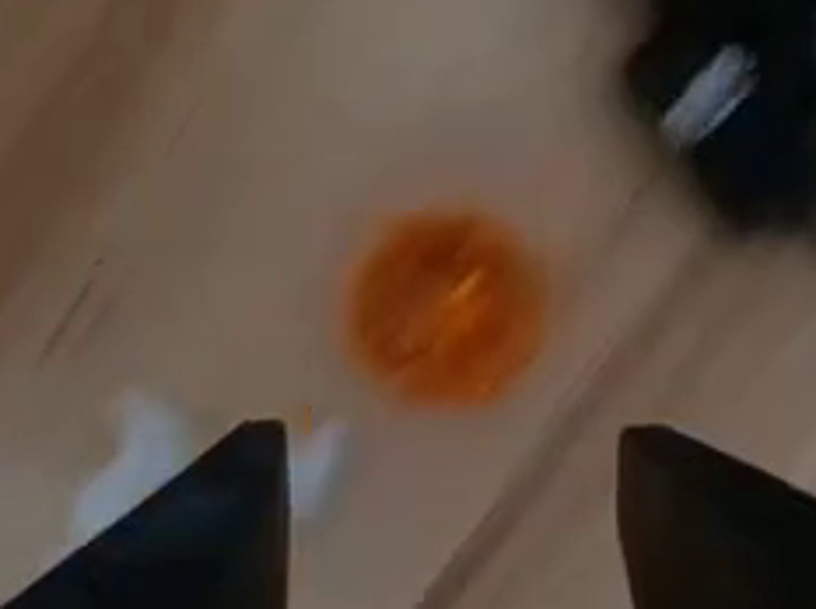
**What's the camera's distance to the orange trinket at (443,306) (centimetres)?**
14cm

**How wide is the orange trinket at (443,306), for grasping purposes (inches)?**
1in

